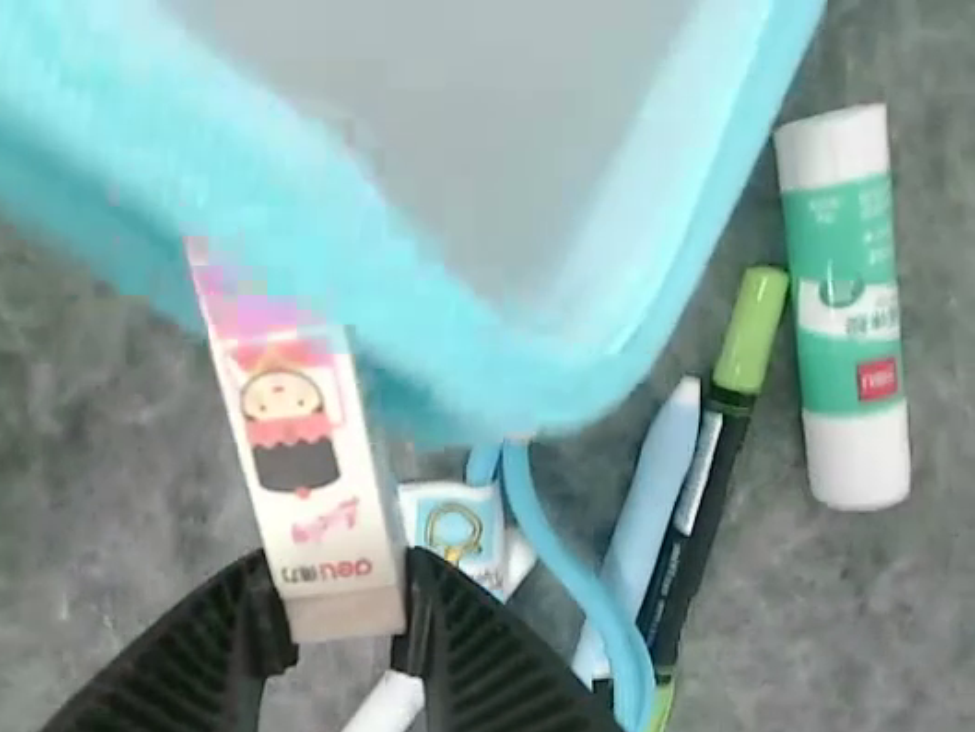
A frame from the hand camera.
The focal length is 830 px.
the small tag vs the pink eraser nearer = the pink eraser
estimated depth of the glue stick = 17 cm
the glue stick real-world length = 8 cm
depth reading for the blue pen at (642, 543) = 19 cm
the green pen at (721, 415) distance from viewpoint = 18 cm
